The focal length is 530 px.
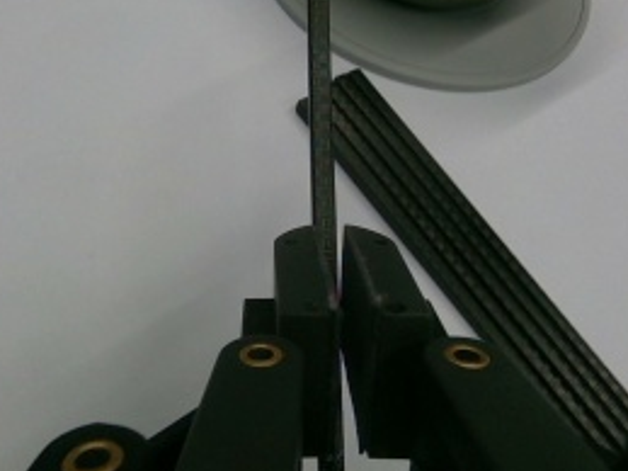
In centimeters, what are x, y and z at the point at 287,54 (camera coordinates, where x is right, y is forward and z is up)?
(-1.1, 21.0, 7.2)

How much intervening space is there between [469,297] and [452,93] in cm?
8.9

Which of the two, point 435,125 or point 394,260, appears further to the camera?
point 435,125

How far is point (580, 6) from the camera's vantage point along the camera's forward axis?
0.249m

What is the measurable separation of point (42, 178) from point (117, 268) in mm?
42

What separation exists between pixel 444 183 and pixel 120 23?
0.140 metres

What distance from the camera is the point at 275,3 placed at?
0.222 m

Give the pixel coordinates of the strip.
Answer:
(476,273)

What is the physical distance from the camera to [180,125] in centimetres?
18.8

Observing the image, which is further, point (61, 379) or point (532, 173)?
point (532, 173)

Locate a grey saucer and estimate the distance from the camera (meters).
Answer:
(483, 54), 0.224 meters

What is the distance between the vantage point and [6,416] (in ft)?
0.455

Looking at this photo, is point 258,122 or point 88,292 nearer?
point 88,292

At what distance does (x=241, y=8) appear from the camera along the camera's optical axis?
21.7 centimetres

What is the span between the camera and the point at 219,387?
6.4 centimetres

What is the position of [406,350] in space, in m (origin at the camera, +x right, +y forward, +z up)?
(0.013, 0.077, -0.017)

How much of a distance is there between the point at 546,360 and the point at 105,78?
181mm

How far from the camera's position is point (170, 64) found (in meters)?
0.199

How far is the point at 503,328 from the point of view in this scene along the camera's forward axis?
0.173 m
